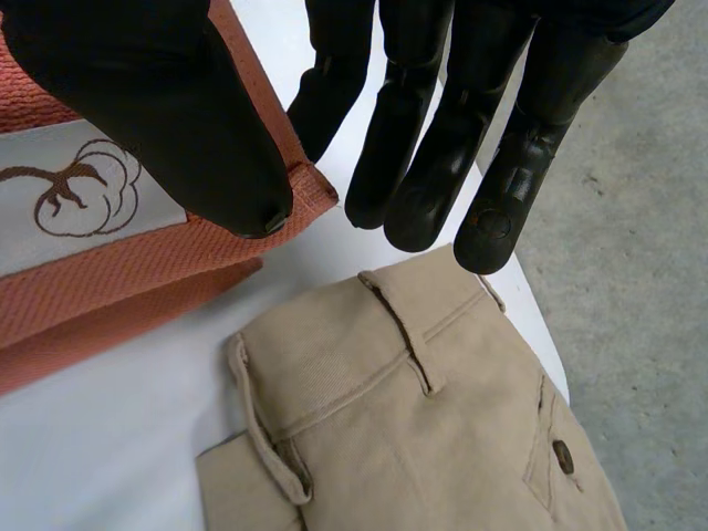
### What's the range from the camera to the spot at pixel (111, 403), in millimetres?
129 millimetres

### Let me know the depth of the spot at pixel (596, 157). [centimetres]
46.8 centimetres

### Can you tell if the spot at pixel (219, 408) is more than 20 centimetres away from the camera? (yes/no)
no

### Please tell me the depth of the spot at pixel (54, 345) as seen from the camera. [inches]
4.7 inches

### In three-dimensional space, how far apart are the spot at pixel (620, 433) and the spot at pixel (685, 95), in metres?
0.397 metres

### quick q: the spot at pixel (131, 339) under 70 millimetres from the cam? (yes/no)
no

